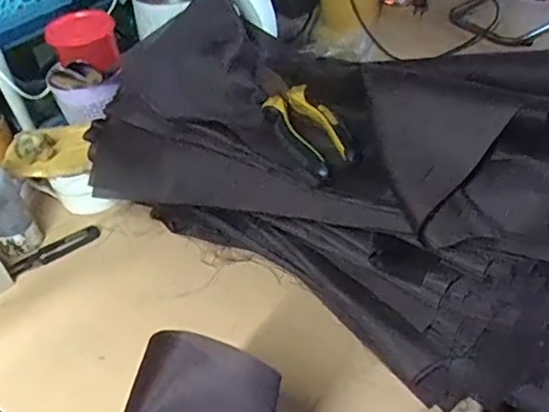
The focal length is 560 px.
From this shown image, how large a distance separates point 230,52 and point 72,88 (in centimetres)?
18.9

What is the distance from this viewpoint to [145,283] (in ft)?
1.941

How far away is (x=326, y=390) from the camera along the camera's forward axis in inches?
19.28

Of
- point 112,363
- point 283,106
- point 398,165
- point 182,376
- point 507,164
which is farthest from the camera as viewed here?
point 283,106

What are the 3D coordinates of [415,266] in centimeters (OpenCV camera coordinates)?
(11.2, 4.8, 44.4)

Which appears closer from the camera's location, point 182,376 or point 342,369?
point 182,376

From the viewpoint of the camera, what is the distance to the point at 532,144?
410mm

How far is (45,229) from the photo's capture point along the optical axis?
68.2cm

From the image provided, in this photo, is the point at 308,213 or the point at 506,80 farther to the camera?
the point at 308,213

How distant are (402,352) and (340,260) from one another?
0.089 meters

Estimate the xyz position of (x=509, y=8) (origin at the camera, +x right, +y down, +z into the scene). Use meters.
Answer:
(0.394, -0.331, 0.909)

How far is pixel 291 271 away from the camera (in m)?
0.538

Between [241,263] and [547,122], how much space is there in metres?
0.324

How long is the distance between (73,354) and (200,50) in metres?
0.336

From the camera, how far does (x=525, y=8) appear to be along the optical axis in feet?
2.941

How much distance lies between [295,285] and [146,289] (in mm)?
157

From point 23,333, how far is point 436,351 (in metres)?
0.385

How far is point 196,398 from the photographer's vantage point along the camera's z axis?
1.001 ft

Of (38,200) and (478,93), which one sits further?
(38,200)

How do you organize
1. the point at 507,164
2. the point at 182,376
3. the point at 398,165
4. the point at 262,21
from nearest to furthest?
1. the point at 182,376
2. the point at 507,164
3. the point at 398,165
4. the point at 262,21

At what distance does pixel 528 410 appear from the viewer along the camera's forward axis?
0.459m

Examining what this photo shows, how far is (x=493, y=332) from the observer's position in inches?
17.71

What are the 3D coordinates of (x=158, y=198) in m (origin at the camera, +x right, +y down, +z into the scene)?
(-0.113, -0.008, 0.555)
